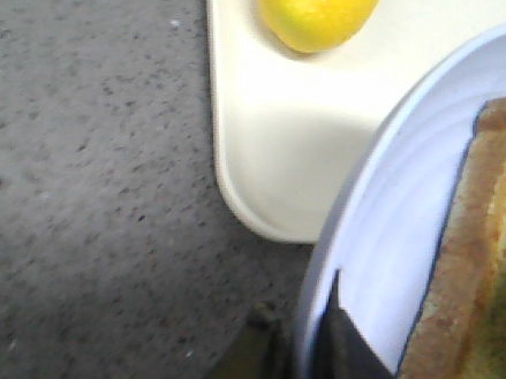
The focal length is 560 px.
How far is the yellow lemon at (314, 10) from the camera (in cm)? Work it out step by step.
Real size ≈ 6.0 cm
Edge pixels: (258, 10), (374, 10)
Size in the image = 374 − 258 = 116 px
Depth = focal length × real size ÷ size in the image = 560 × 6.0 ÷ 116 = 29.0 cm
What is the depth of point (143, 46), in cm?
26.1
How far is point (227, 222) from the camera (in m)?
0.252
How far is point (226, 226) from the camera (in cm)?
25.1
